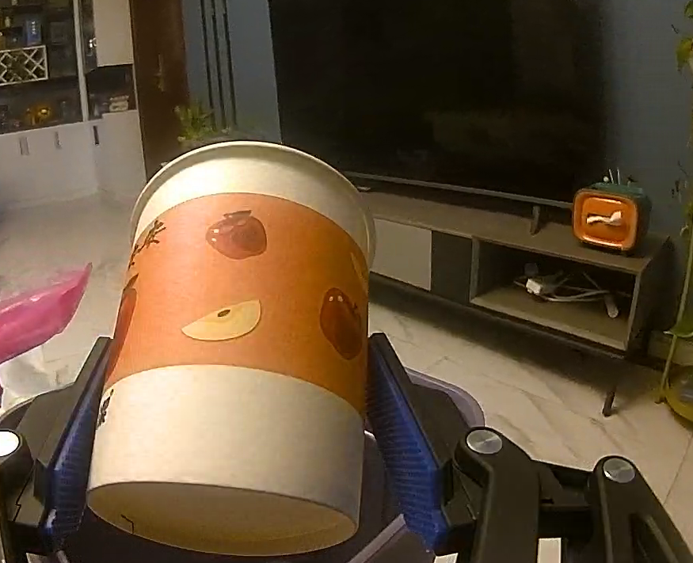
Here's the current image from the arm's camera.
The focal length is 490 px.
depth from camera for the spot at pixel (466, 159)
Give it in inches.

Approx. 60.7 inches.

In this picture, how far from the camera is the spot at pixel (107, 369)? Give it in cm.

Approx. 9.1 centimetres.

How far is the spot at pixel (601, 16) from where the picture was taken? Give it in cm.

Approx. 115.9 centimetres.

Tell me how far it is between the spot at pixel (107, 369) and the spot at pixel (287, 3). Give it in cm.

Approx. 222.2 centimetres.

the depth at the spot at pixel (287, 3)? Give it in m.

Approx. 1.921 metres.

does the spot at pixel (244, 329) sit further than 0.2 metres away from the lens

No.

